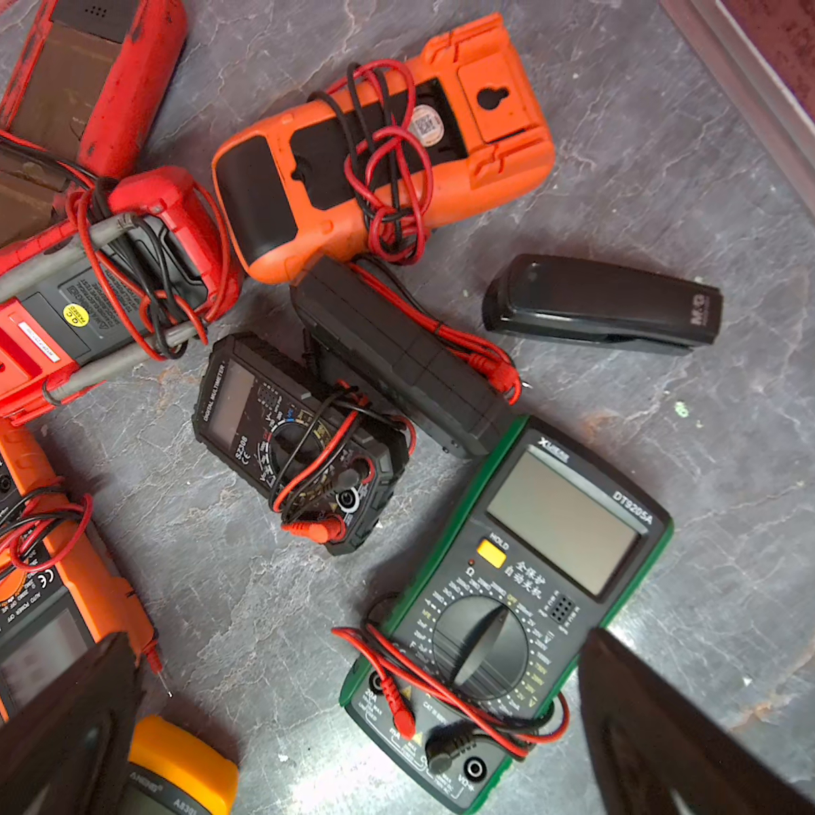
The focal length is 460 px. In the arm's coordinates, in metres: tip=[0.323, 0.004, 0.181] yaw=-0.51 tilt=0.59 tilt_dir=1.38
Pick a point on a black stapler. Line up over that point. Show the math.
Black stapler: pixel (601, 303)
Going straight down, the gripper lands at: (414, 524)
Gap right in the picture ≈ 0.089 m
Gap up in the picture ≈ 0.103 m
Picture right, in the arm's axes = (cos(yaw), sin(yaw)) = (cos(-0.51), sin(-0.51)) = (0.873, -0.488)
Picture up, in the arm's axes = (-sin(yaw), cos(yaw)) = (0.488, 0.873)
Move = gap right × picture right + gap up × picture up = 0.089 × (0.873, -0.488) + 0.103 × (0.488, 0.873) = (0.128, 0.046) m
Goal = tip + move = (0.323, 0.004) + (0.128, 0.046) = (0.451, 0.050) m
Distance to move = √(0.128² + 0.046²) = 0.136 m
Lined up already (within 0.02 m)? 0.136 ≥ 0.02, so no
